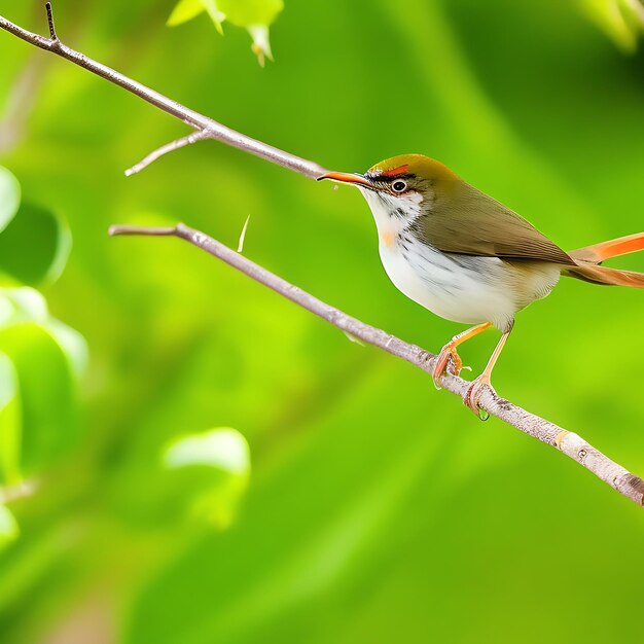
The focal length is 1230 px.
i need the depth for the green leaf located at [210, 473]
45.2 cm

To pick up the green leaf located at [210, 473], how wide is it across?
2.8 cm

